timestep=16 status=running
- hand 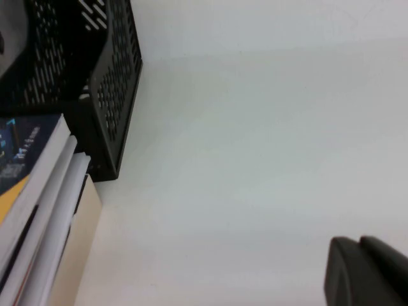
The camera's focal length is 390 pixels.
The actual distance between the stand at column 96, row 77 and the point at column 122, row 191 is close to eleven centimetres.
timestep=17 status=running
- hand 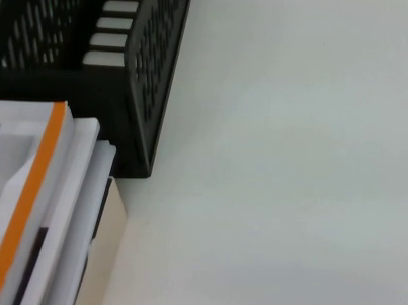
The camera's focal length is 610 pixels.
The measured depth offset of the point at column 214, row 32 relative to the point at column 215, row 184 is eleven centimetres.
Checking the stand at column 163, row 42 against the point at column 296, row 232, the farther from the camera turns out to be the stand at column 163, row 42.
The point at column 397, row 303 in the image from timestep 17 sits thirty-five centimetres from the camera.
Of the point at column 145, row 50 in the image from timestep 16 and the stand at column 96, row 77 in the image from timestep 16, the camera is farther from the point at column 145, row 50 in the image from timestep 16.
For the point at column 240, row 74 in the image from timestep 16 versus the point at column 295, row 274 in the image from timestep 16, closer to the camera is the point at column 295, row 274 in the image from timestep 16.
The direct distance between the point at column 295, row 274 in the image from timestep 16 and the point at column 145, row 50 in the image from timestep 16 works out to forty-one centimetres.
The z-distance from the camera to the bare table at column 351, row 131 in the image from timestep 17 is forty-five centimetres.
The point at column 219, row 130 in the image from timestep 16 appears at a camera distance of forty-four centimetres.
